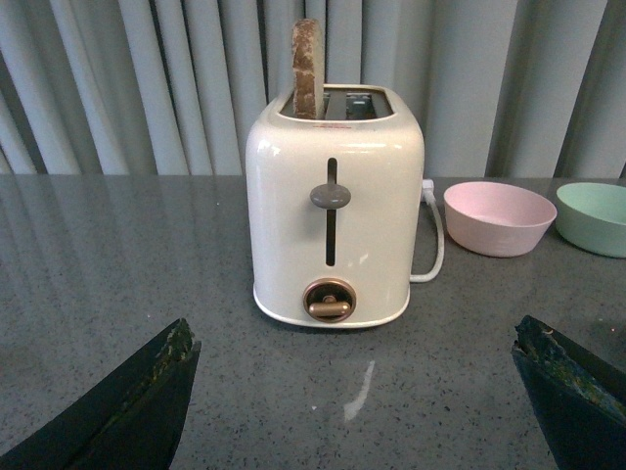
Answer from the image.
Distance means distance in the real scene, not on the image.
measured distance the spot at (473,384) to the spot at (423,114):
18.1 inches.
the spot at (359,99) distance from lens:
15.5 inches.
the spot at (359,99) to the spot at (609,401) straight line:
14.4 inches.
